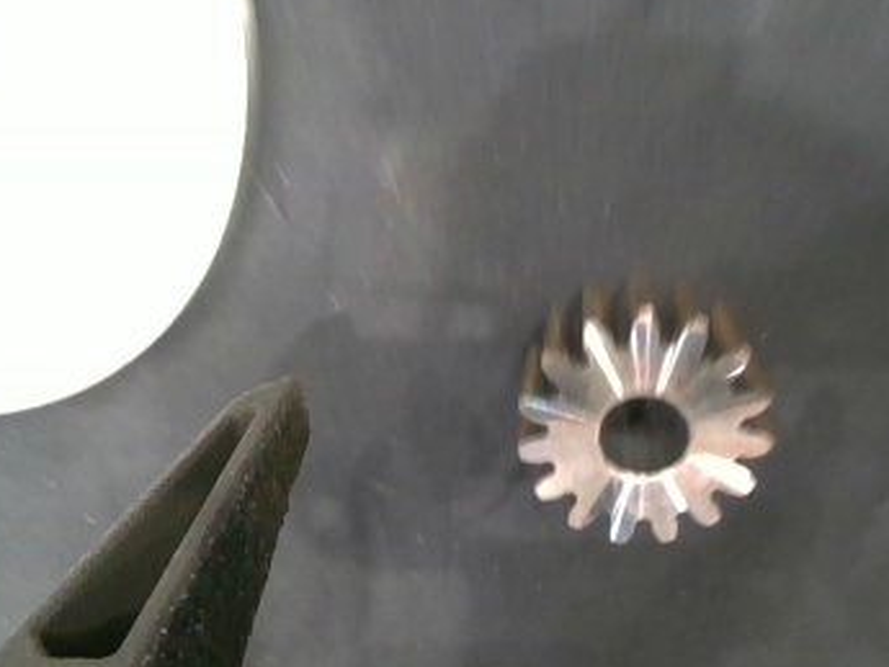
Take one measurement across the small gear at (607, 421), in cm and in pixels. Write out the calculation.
True span ≈ 3.7 cm
Endpoints: (526, 421), (748, 421)
Span in the image = 748 - 526 = 222 px
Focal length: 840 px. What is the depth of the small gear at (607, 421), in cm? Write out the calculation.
Depth = focal length * true span / span in the image = 840 * 3.7 / 222 = 14.0 cm
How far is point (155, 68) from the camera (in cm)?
13.3
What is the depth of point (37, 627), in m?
0.08
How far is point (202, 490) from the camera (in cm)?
10.0
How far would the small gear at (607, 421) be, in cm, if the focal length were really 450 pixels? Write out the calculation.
Depth = focal length * true span / span in the image = 450 * 3.7 / 222 = 7.5 cm
